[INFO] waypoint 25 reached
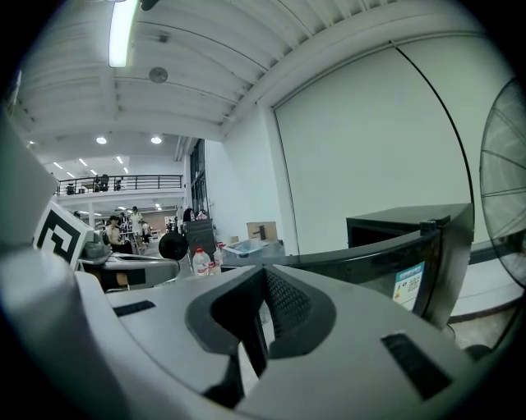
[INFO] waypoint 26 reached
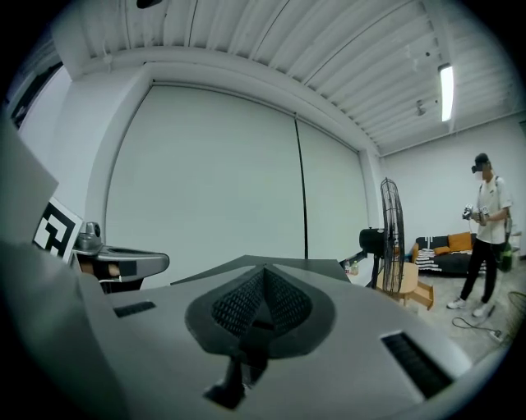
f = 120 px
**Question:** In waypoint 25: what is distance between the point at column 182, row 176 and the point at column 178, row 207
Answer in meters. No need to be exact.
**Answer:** 1.8

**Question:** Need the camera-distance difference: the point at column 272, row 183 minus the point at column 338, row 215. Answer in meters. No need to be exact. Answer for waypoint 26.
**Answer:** -0.4

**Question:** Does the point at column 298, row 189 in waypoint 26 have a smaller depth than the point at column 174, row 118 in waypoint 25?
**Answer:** yes

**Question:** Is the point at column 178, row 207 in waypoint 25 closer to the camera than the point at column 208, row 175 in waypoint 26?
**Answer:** no

